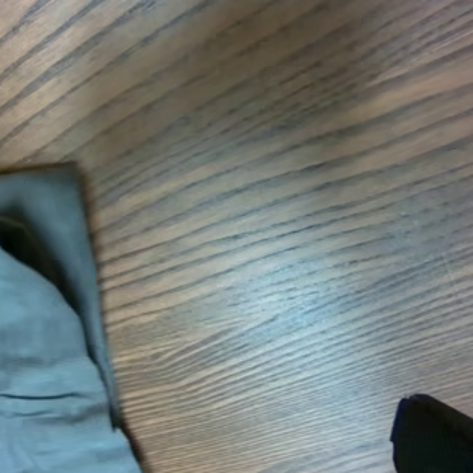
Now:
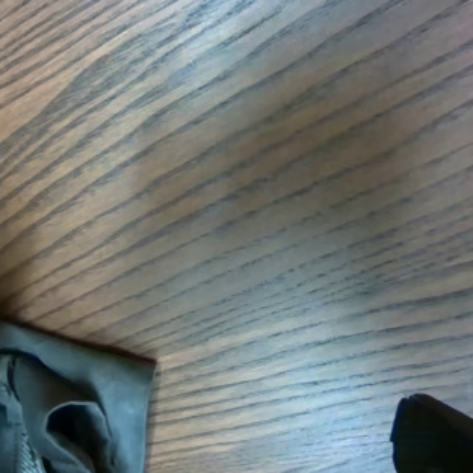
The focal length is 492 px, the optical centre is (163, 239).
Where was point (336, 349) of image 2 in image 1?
[255, 196]
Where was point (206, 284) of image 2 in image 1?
[107, 134]
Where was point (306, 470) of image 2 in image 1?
[234, 332]
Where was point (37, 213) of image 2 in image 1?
out of view
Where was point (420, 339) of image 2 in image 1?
[344, 175]
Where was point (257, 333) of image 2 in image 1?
[170, 186]
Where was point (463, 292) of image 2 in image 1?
[387, 116]
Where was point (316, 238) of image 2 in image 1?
[224, 64]
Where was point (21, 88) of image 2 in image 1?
out of view
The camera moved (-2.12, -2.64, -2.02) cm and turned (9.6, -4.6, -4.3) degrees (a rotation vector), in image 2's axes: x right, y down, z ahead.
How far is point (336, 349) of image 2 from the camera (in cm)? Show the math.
In image 1: (255, 196)
Lens distortion: small
Without the rotation = (255, 196) rotated by (-9.6, 4.6, 4.3) degrees = (297, 287)
Parallax in y = 287 − 349 = -62 px
Pixels from centre = 287 − 239 = 48 px
Depth = (focal length × move down − pixels from centre × move ahead) / parallax = (492 × (-2.64) − 48 × (-2.02)) / (-62) = (-1298.88 − (-96.96)) / (-62) = -1201.92 / (-62) = 19.4 cm
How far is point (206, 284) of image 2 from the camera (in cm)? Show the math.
In image 1: (107, 134)
Lens distortion: small
Without the rotation = (107, 134) rotated by (-9.6, 4.6, 4.3) degrees = (152, 216)
Parallax in y = 216 − 284 = -68 px
Pixels from centre = 216 − 239 = -23 px
Depth = (focal length × move down − pixels from centre × move ahead) / parallax = (492 × (-2.64) − (-23) × (-2.02)) / (-68) = (-1298.88 − 46.46) / (-68) = -1345.34 / (-68) = 19.8 cm
